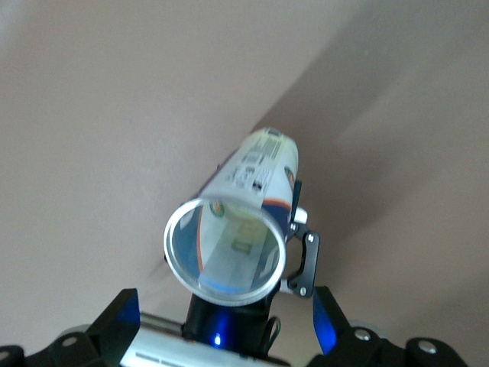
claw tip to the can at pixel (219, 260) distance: 5.0 cm.
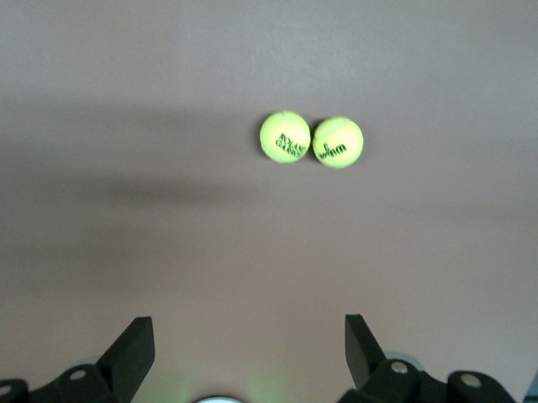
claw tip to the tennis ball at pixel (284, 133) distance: 28.5 cm.
